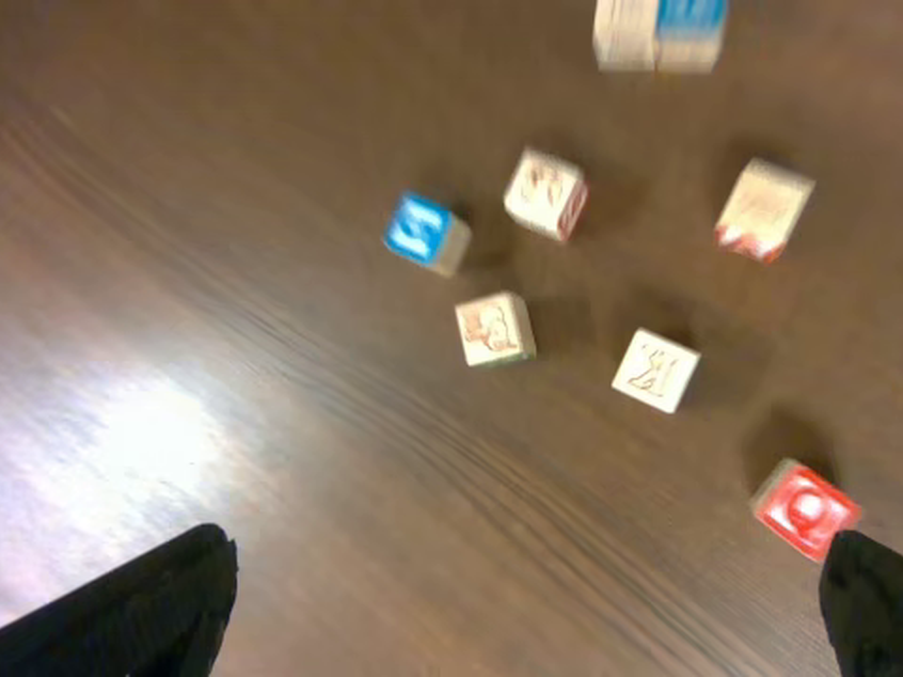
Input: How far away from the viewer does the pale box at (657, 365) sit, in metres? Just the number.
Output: 0.294
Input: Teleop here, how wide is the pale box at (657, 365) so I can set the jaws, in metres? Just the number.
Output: 0.032
